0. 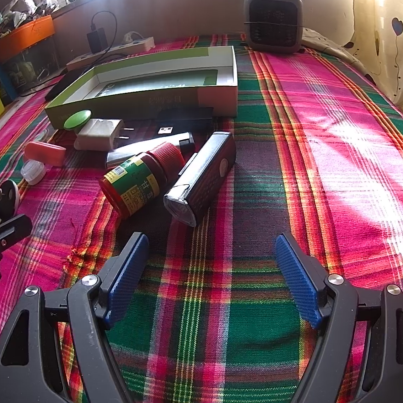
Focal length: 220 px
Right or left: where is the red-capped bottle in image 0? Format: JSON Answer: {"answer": "left"}
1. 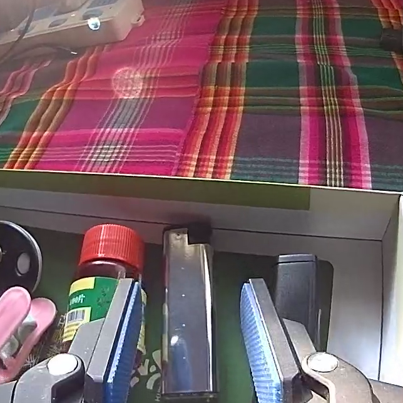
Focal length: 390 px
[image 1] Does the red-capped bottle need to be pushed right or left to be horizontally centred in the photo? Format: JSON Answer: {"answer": "right"}
